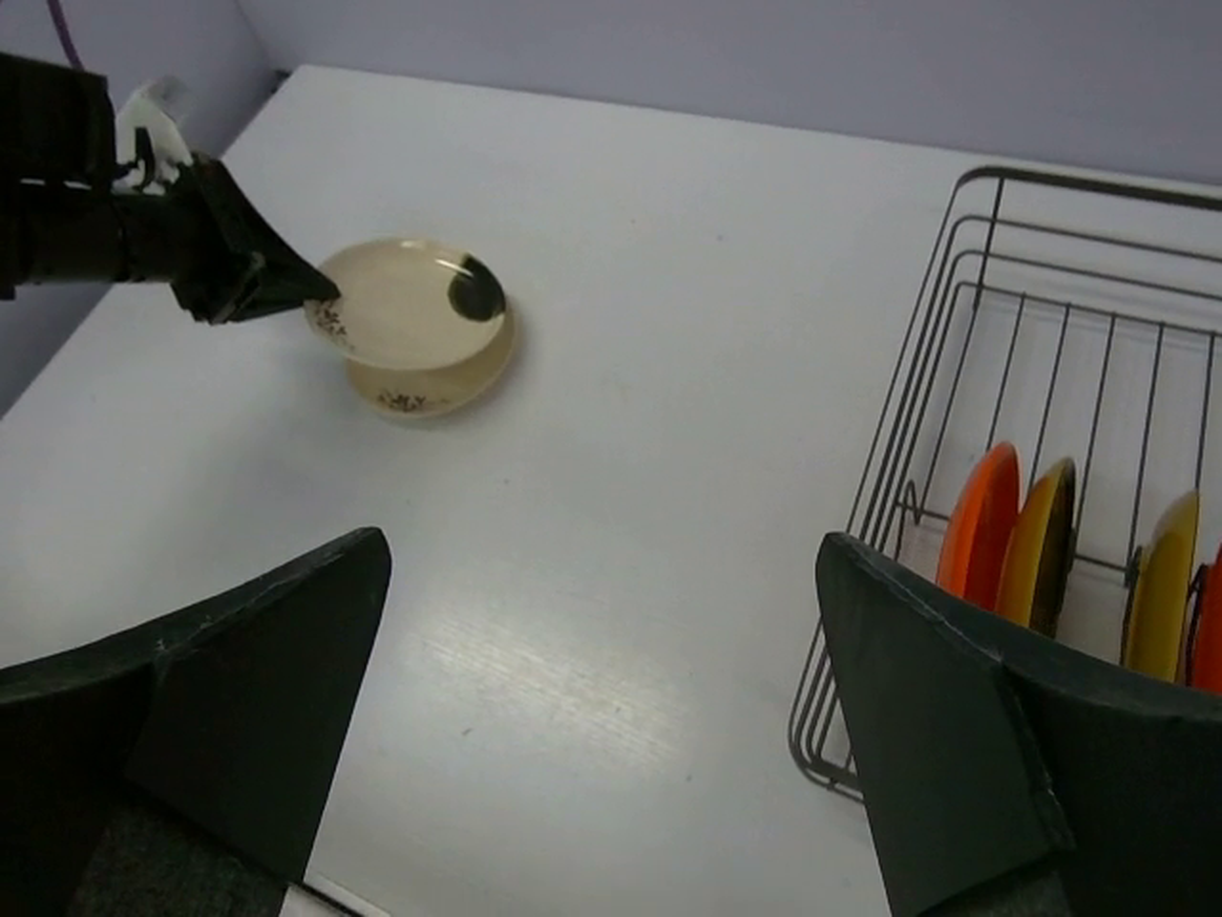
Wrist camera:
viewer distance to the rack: 0.540 m
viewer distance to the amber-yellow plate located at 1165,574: 0.339 m
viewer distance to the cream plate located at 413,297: 0.629 m
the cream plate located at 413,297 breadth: 0.133 m
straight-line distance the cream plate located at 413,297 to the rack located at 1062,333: 0.506 m
